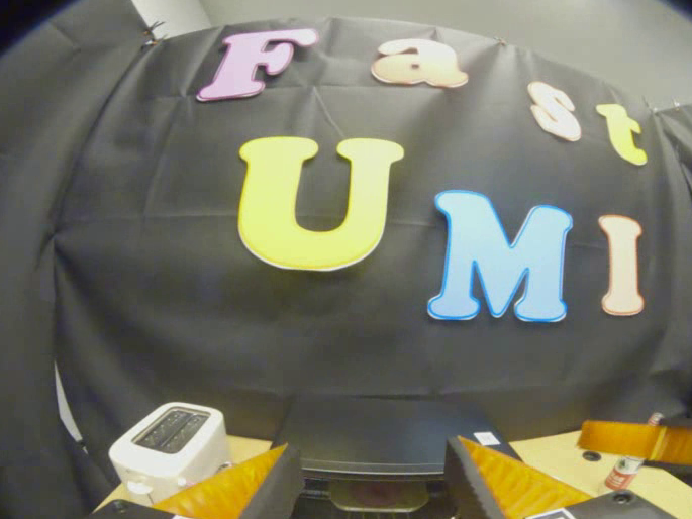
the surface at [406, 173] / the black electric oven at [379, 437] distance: 576 mm
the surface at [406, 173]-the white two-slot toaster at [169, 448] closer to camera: The white two-slot toaster at [169, 448]
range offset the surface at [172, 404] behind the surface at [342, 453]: 132 mm
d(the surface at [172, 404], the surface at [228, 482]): 505 mm
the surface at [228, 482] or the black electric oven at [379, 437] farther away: The black electric oven at [379, 437]
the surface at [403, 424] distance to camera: 425 mm
